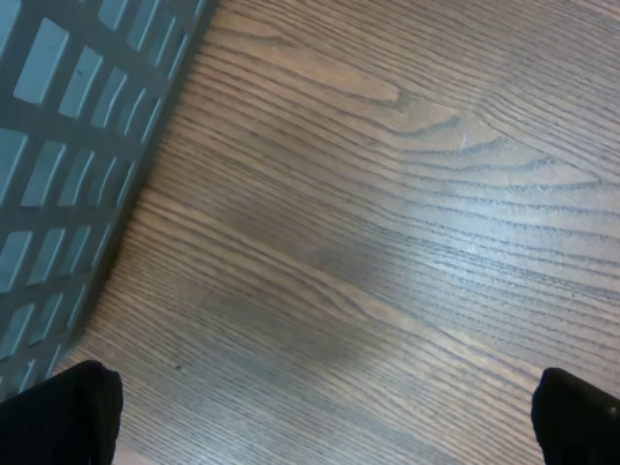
The nearer to the camera, of the surface at (x=301, y=379) and the grey plastic basket @ (x=12, y=166), is the grey plastic basket @ (x=12, y=166).
The z-distance from the camera to the surface at (x=480, y=409) is 10.5 in.
The distance separating the surface at (x=268, y=95) and the grey plastic basket @ (x=12, y=166) is roughly 6.4 in.
The straight-line distance between the surface at (x=74, y=43) and the surface at (x=143, y=38) is 1.8 in.
